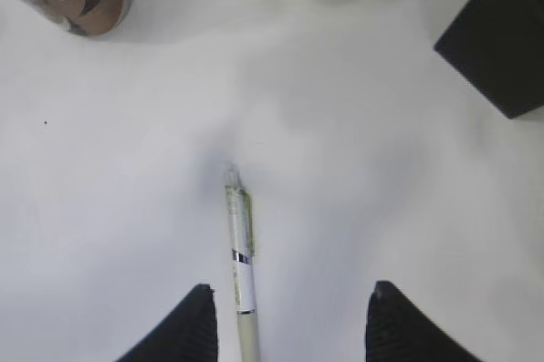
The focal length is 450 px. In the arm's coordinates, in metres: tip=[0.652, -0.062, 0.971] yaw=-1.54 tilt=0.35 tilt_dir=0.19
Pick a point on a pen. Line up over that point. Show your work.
Pen: at (238, 200)
Going straight down, the gripper lands at: (300, 216)
Gap right in the image ≈ -0.041 m
Gap up in the image ≈ 0.012 m
Image right, in the arm's axes = (cos(yaw), sin(yaw)) = (cos(-1.54), sin(-1.54)) = (0.031, -1.000)
Image up, in the arm's axes = (-sin(yaw), cos(yaw)) = (1.000, 0.031)
Move = gap right × image right + gap up × image up = -0.041 × (0.031, -1.000) + 0.012 × (1.000, 0.031) = (0.011, 0.041) m
New position = tip + move = (0.652, -0.062) + (0.011, 0.041) = (0.663, -0.021) m
Length of the move = √(0.011² + 0.041²) = 0.042 m
Lined up already (within 0.02 m)? 0.042 ≥ 0.02, so no
